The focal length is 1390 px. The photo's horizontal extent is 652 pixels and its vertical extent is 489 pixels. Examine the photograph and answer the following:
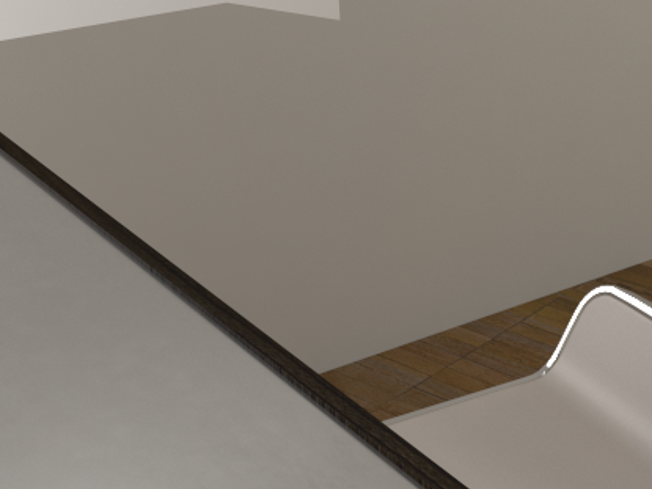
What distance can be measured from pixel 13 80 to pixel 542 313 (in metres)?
1.45

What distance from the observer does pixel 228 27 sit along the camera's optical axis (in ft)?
9.09

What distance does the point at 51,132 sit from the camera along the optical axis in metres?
2.65

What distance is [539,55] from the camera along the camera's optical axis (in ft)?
10.6

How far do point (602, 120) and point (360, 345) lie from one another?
83cm

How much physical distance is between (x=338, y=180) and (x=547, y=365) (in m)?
1.42

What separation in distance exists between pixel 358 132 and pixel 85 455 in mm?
2237

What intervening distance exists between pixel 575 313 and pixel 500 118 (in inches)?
63.7

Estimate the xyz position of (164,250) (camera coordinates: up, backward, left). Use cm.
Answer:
(-1, -286, 32)

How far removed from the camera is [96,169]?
8.94 feet

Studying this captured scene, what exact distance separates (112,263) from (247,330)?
0.17m

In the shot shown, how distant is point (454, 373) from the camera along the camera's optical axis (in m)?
3.16

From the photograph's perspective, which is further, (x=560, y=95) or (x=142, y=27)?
(x=560, y=95)

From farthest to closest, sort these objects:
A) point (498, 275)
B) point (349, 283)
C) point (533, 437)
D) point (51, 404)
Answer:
point (498, 275), point (349, 283), point (533, 437), point (51, 404)

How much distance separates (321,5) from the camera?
286cm

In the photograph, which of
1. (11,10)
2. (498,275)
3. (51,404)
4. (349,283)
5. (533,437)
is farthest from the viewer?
(498,275)

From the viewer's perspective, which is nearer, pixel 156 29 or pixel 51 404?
pixel 51 404

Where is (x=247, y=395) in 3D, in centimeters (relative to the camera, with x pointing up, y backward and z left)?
(-9, -88, 5)

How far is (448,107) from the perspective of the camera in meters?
3.13

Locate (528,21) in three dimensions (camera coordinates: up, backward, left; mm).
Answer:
(511, -3168, -464)

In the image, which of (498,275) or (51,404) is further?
(498,275)

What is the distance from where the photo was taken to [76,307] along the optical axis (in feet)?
3.28

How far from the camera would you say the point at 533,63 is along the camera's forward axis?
3.22m
